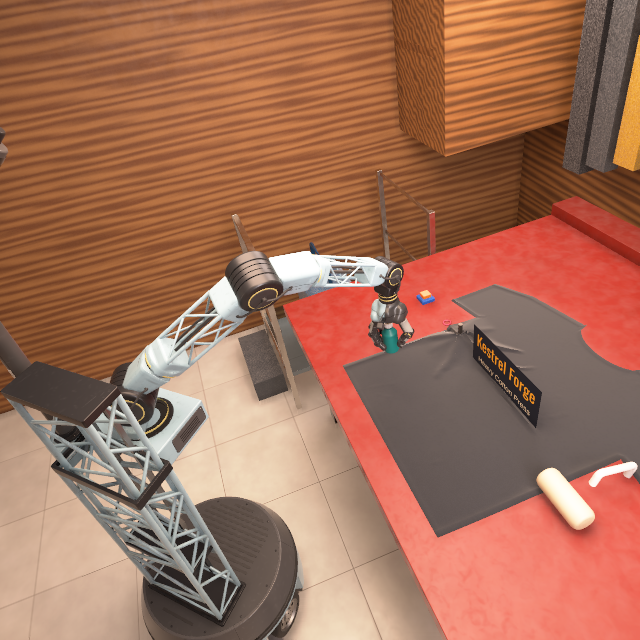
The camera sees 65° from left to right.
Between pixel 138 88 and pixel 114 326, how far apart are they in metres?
1.399

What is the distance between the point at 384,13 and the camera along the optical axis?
2.595 meters

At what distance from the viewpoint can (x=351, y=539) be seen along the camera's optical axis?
2.189m

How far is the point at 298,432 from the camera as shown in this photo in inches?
105.92

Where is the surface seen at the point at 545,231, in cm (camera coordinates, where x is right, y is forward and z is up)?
(108.7, 242.2, 42.7)

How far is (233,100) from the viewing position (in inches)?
102.19

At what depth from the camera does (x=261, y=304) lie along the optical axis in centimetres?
122.0

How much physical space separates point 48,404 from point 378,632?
149.5 centimetres

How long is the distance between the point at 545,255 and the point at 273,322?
4.230ft

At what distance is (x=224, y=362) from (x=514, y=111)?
219.1cm

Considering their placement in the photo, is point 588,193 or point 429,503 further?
point 588,193

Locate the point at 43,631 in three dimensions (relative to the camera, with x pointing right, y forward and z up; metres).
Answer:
(-1.157, 2.101, -1.303)

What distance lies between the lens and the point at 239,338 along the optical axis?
10.386 ft

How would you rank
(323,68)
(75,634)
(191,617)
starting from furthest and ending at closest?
(323,68) > (75,634) > (191,617)

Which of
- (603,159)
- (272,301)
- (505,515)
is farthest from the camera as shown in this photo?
(603,159)

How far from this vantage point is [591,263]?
217.5 cm

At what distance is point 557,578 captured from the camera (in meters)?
1.241

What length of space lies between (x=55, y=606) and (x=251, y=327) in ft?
6.125

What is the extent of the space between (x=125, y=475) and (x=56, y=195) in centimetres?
190.6

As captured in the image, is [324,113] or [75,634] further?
[324,113]

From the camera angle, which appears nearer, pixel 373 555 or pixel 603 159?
pixel 373 555

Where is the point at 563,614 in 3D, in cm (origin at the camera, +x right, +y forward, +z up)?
(57.2, 118.0, -69.2)

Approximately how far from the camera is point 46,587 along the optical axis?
2.248m
